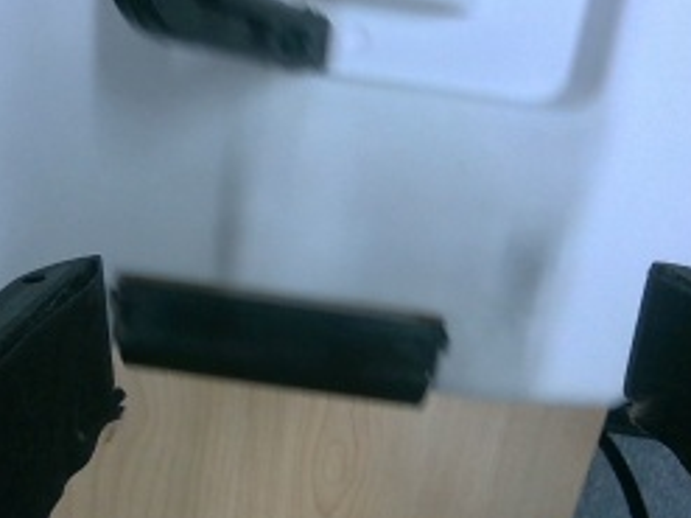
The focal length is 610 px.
Operator: How far away from the viewer does point [289, 399] sit? Reply in plain English.
Robot: Point [289, 399] has a depth from the camera of 29.2 centimetres.
Operator: How far away from the viewer does point [462, 483] sit? Reply in plain English.
Robot: Point [462, 483] has a depth from the camera of 30.5 centimetres.
Operator: How far away from the viewer does point [172, 362] sit? Reply in plain English.
Robot: Point [172, 362] has a depth from the camera of 12.4 centimetres.
Operator: How far away from the viewer does point [426, 371] sit? Reply in plain English.
Robot: Point [426, 371] has a depth from the camera of 12.6 centimetres.
Operator: How far away from the viewer does point [653, 371] sit? Reply in plain English.
Robot: Point [653, 371] has a depth from the camera of 9.5 centimetres.
